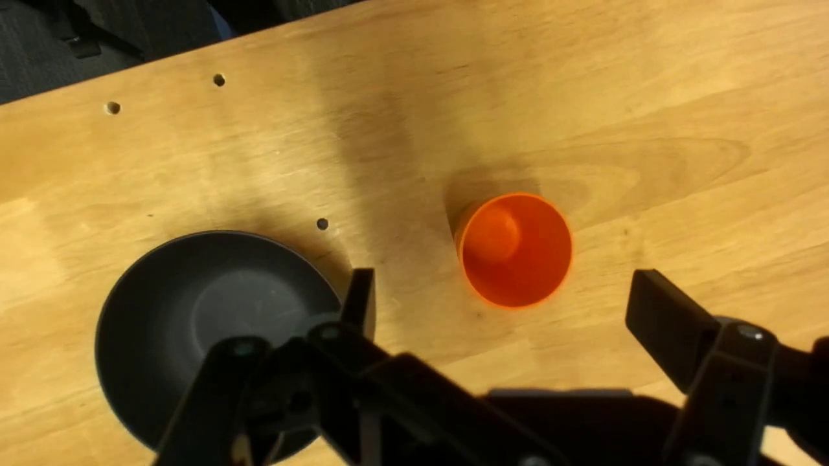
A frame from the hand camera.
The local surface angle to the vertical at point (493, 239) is 87 degrees.
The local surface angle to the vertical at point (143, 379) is 24 degrees.
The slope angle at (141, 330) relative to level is 62 degrees.
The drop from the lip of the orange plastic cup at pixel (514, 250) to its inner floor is 6.2 cm.
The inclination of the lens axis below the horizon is 81 degrees.
